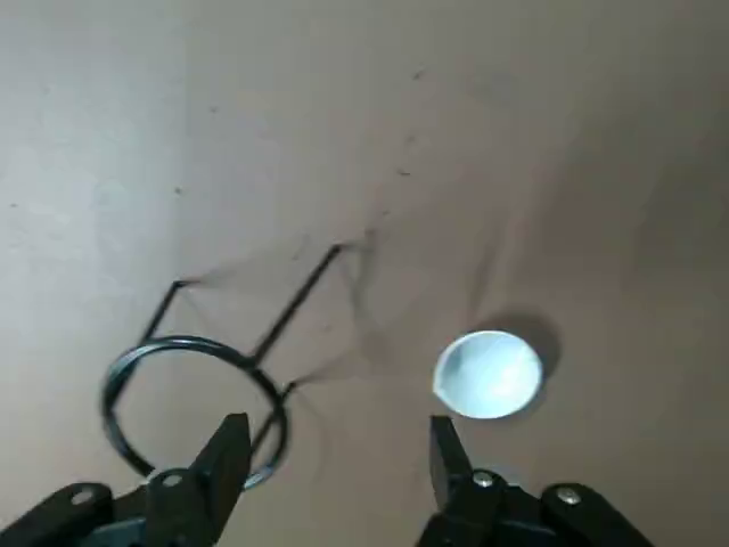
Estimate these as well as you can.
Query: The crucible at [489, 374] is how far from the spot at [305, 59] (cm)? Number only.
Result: 23.0
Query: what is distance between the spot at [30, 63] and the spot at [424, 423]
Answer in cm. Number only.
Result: 34.4
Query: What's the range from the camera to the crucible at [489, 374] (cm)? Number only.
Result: 30.2
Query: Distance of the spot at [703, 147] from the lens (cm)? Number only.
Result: 25.2
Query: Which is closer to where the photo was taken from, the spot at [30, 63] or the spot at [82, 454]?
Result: spot at [30, 63]
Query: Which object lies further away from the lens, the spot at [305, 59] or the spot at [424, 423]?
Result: spot at [424, 423]
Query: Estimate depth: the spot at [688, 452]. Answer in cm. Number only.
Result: 32.4
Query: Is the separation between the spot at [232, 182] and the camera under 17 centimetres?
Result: No.
